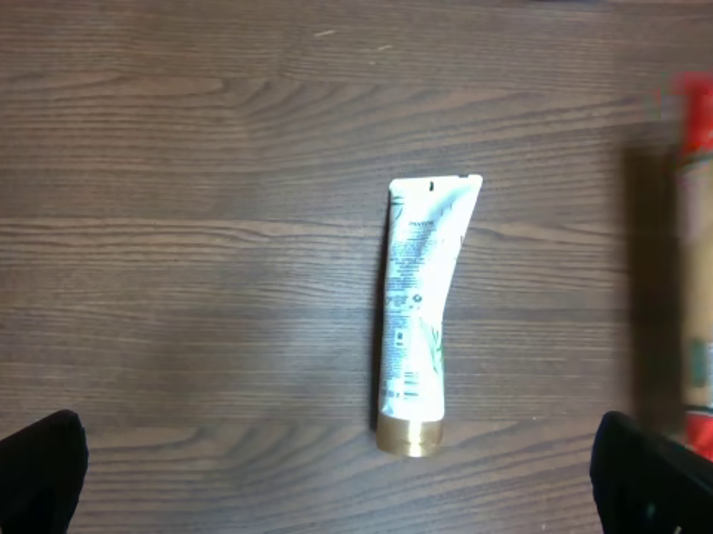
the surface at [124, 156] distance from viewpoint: 15.1 in
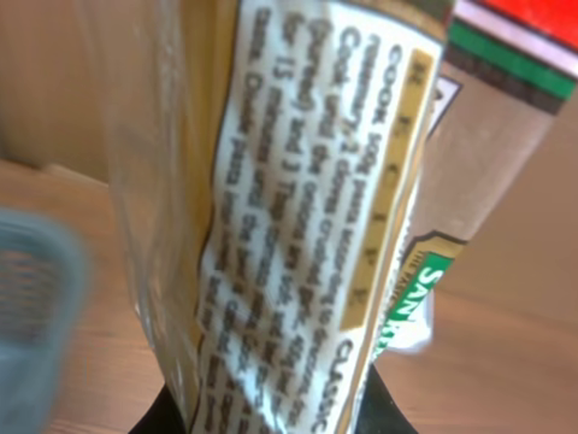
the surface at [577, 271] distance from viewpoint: 29.8 in
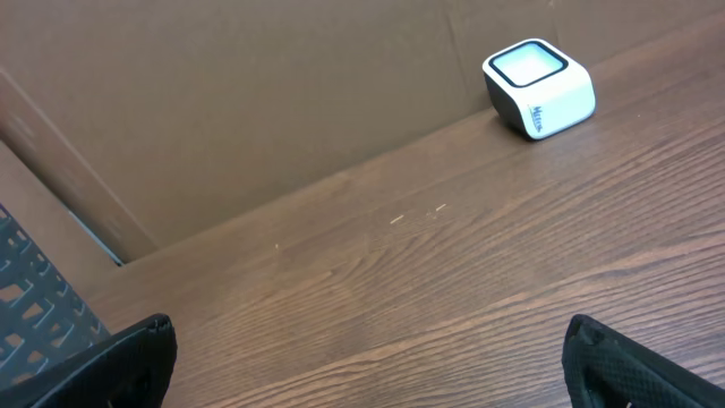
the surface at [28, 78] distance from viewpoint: 21.6 in
